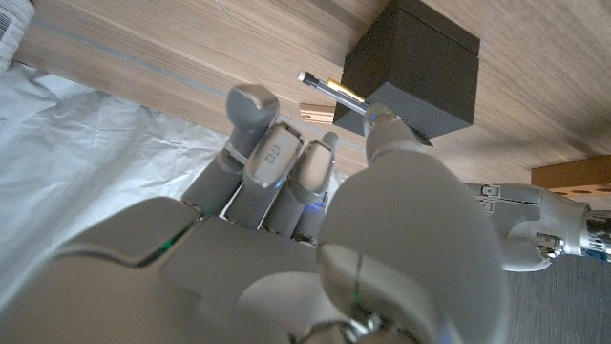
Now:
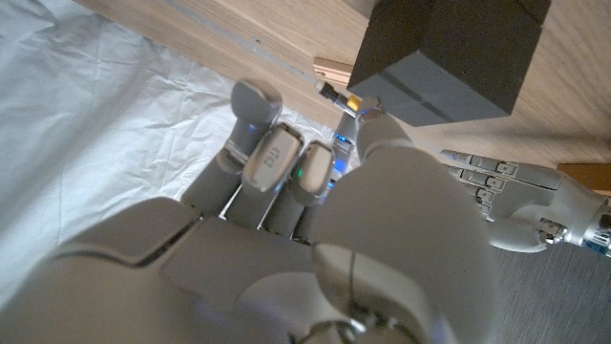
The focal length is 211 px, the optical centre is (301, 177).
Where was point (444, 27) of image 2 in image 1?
[404, 64]
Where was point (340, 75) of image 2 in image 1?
[324, 116]
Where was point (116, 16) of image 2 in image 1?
[116, 90]
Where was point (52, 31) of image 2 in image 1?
[54, 109]
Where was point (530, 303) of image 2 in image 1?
[553, 322]
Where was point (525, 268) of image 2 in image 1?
[537, 284]
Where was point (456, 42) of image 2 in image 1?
[416, 74]
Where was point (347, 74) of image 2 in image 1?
[331, 113]
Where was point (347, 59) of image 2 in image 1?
[329, 102]
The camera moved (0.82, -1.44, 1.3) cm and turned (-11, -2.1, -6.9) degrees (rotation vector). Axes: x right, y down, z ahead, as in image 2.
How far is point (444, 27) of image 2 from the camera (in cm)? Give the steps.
Match in image 1: (404, 64)
Lens distortion: small, but non-square pixels can throw off triangulation
Estimated depth: about 12.4 cm
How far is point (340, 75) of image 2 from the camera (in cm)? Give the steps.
Match in image 1: (324, 116)
Lens distortion: small, but non-square pixels can throw off triangulation
Estimated depth: about 32.1 cm
